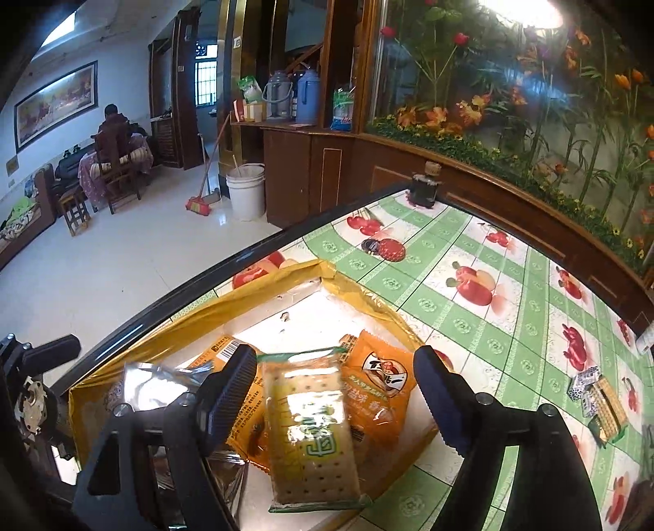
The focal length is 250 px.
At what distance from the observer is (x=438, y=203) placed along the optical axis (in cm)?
51.3

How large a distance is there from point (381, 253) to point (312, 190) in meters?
1.20

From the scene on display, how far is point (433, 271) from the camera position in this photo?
1.077 ft

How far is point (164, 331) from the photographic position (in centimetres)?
17.2

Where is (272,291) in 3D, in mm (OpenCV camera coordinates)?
(-57, 9, 232)

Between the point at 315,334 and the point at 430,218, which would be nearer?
the point at 315,334

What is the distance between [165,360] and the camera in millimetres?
180

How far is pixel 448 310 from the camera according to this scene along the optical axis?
0.28 metres

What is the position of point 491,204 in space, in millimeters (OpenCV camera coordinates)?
(721, -350, 948)

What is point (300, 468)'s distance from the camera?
0.11 meters

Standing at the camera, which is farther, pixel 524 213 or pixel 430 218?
pixel 524 213

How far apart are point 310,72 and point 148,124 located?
12.828 feet

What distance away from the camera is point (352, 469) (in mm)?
108

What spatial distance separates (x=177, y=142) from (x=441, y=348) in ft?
12.72

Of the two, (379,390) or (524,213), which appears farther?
(524,213)

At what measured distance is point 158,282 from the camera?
1.28 meters

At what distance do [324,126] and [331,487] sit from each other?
153.7 cm

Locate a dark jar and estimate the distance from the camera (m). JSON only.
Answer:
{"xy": [425, 188], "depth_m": 0.463}
